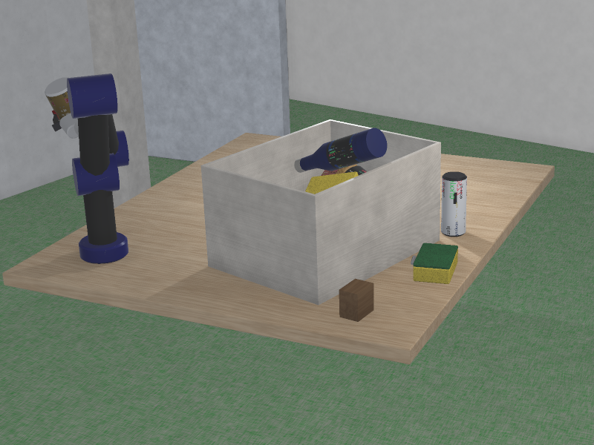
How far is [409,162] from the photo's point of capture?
215.5 centimetres

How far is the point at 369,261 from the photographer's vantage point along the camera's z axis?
2126mm

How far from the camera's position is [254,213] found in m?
2.08

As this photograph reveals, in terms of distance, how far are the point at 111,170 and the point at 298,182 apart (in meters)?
0.42

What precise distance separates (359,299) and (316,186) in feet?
0.94

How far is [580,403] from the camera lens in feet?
10.17

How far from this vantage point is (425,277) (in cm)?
210.4

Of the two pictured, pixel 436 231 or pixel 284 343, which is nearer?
pixel 436 231

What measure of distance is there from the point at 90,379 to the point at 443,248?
5.088 ft

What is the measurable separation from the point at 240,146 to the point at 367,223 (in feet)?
3.16

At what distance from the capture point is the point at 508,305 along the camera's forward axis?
3706mm

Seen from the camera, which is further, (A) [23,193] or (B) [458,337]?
(A) [23,193]

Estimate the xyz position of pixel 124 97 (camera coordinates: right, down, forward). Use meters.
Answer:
(-0.615, -0.446, 3.830)

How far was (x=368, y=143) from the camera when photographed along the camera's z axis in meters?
2.12

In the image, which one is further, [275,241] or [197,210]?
[197,210]

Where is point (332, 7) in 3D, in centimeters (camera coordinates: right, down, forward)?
(19.6, -119.2, 595.9)

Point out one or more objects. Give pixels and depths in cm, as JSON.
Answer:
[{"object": "bottle", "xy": [345, 151], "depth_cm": 216.1}, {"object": "block", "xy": [356, 300], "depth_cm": 194.5}]

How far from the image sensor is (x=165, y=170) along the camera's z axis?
5.20 meters
